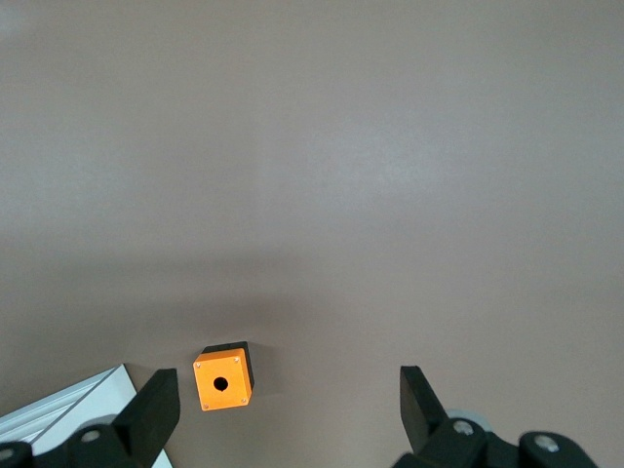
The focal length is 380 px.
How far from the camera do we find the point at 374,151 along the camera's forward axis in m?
0.593

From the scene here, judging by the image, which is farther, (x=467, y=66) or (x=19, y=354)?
(x=19, y=354)

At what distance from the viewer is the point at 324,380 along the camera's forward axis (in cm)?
63.2

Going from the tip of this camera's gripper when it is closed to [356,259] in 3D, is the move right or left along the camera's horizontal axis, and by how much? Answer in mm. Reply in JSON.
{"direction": "right", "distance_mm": 78}

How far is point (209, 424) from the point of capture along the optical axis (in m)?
0.642

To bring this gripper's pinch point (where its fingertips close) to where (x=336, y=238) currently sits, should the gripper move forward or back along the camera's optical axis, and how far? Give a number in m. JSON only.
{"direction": "forward", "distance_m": 0.444}

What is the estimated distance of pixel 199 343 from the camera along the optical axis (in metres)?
0.627

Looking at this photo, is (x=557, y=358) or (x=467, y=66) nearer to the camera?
(x=467, y=66)

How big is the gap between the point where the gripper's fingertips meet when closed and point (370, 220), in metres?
0.459

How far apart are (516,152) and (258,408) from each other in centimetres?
59.4

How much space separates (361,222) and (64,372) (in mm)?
559

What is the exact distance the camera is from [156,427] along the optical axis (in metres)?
0.129

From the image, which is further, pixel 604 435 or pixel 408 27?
pixel 604 435

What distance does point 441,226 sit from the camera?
604 mm

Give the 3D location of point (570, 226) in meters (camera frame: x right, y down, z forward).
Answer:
(0.412, -0.014, 0.601)

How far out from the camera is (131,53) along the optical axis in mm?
581

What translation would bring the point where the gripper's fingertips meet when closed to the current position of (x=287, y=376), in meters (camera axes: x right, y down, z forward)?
(-0.035, 0.178, 0.468)

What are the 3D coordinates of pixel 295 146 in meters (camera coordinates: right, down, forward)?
(-0.029, -0.140, 0.593)

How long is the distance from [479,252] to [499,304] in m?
0.095

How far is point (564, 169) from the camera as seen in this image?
1.943 feet

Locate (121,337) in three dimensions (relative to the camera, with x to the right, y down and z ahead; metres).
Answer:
(-0.323, 0.171, 0.627)

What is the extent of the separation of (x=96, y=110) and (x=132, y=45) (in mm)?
116

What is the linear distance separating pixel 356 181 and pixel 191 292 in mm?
322

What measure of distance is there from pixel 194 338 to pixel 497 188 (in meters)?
0.550

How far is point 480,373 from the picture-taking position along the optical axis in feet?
2.061
